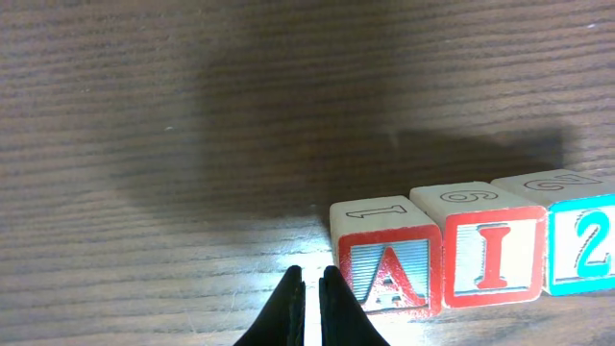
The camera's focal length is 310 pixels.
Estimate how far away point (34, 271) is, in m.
0.120
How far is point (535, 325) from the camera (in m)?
0.130
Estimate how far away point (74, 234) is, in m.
0.117
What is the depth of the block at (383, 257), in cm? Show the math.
Actual span: about 3.0 cm
Opposite edges: (335, 257), (441, 257)
Apparent span = 441 - 335 = 106 px
Depth = focal length * actual span / apparent span = 310 * 3.0 / 106 = 8.8 cm
